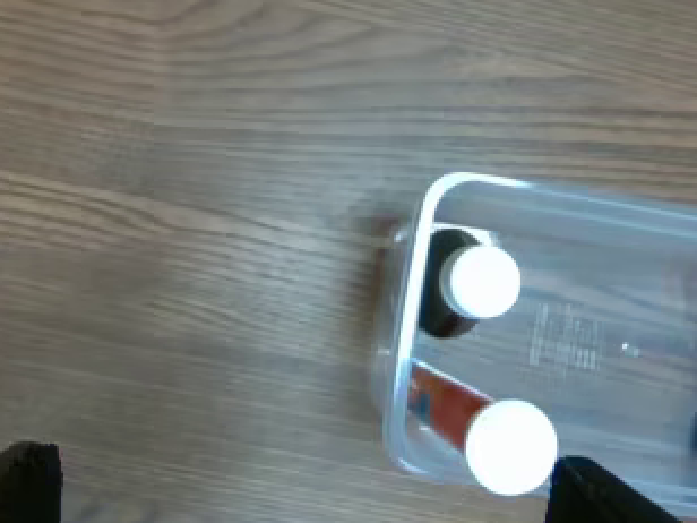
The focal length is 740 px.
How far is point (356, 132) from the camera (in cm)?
41.5
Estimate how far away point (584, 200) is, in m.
0.32
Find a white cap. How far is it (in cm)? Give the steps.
Location: (512, 447)
Endpoints: (478, 480), (543, 414)
Apparent size = √((543 − 478)² + (480 − 414)²) = 93 px
Physical size ≈ 3.4 cm
Depth = focal length × physical size ÷ apparent size = 740 × 3.4 ÷ 93 = 27.1 cm
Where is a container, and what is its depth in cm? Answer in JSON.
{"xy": [598, 347], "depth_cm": 42.0}
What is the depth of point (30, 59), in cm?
39.8
